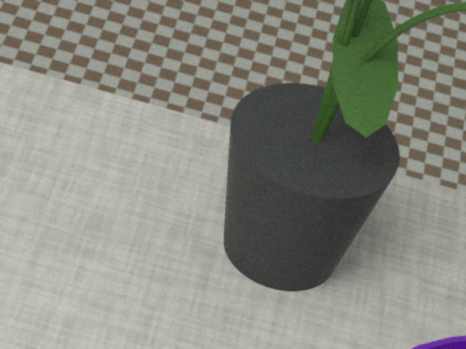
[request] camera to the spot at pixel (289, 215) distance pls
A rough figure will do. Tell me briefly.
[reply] It's about 803 mm away.
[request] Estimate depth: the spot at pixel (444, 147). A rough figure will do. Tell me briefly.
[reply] It's about 2407 mm away.
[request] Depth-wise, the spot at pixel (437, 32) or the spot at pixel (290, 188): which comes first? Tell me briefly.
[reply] The spot at pixel (290, 188) is nearer the lens.
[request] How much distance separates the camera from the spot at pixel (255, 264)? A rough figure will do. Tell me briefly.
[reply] The depth is 838 mm.
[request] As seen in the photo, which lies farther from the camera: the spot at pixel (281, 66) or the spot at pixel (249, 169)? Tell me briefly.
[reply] Looks like the spot at pixel (281, 66).
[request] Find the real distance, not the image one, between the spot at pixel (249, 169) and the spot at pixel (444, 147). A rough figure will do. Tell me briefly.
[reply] I'd say 1633 mm.
